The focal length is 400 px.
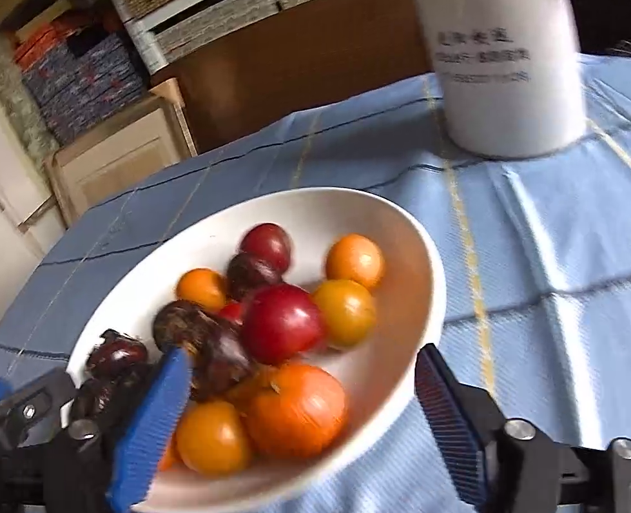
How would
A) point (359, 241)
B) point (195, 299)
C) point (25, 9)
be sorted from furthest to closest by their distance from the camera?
point (25, 9) > point (195, 299) > point (359, 241)

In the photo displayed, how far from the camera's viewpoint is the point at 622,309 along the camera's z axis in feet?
0.541

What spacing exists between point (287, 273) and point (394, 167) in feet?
0.501

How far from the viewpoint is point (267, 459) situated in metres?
0.166

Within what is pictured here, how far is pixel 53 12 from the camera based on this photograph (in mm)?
1059

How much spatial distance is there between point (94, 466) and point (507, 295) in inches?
8.40

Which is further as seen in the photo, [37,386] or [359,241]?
[359,241]

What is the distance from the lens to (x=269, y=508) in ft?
0.533

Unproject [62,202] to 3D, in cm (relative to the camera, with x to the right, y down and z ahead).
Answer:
(-98.1, -20.6, 131.0)

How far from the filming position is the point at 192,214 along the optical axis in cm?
45.2

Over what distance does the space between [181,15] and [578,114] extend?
1.172 metres

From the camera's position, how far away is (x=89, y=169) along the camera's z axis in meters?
1.233

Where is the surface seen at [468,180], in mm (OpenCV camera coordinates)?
(126, -62, 305)

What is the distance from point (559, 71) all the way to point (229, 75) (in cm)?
101.5

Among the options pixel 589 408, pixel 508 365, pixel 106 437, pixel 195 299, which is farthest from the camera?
pixel 195 299

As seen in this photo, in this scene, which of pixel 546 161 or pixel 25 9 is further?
pixel 25 9

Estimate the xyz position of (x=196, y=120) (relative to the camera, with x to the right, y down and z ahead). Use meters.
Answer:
(-0.373, -0.425, 1.157)

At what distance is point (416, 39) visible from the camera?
3.106 ft

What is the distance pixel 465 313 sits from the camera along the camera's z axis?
211 mm

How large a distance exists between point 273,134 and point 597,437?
516 millimetres

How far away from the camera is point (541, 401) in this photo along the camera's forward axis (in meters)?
0.154

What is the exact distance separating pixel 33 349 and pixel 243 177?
1.081 ft

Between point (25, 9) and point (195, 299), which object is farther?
point (25, 9)
